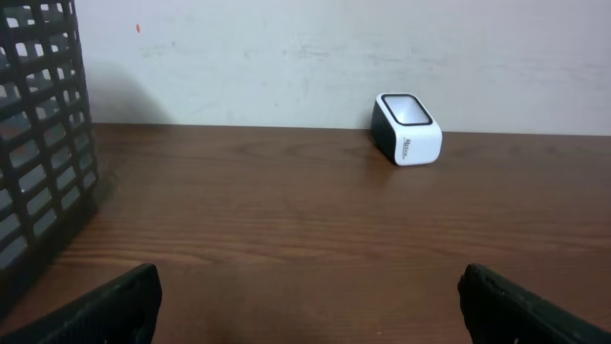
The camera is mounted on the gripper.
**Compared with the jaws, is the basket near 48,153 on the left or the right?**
left

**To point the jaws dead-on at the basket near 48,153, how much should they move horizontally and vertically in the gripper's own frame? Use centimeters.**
left 21.7 centimeters / down 2.6 centimeters

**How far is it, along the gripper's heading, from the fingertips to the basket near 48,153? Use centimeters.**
16.6 centimeters

